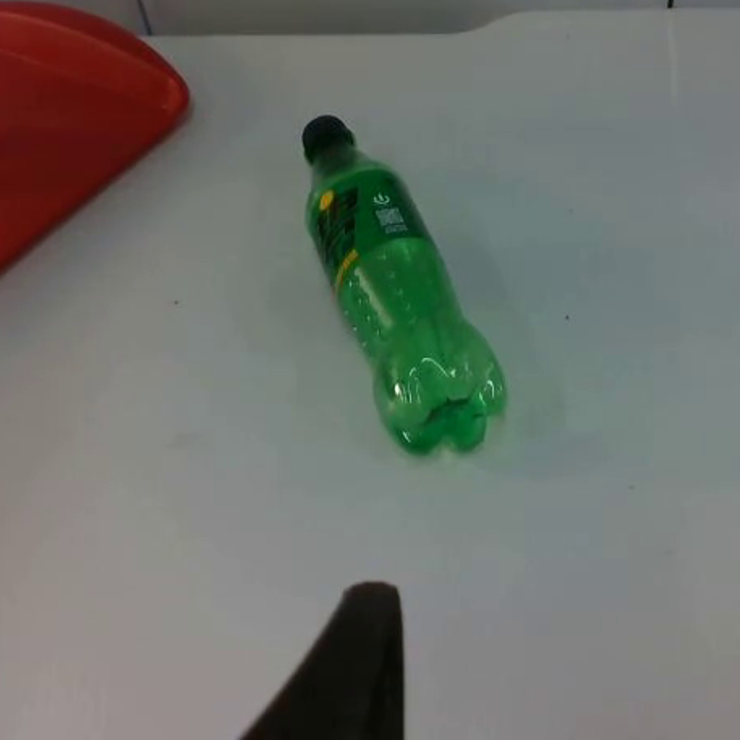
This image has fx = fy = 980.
From the image, the width of the bottle at column 438, row 371 is estimated at six centimetres.
The camera is separated from the red tray at column 49, row 99 by sixty-eight centimetres.
The depth at the bottle at column 438, row 371 is forty-five centimetres.
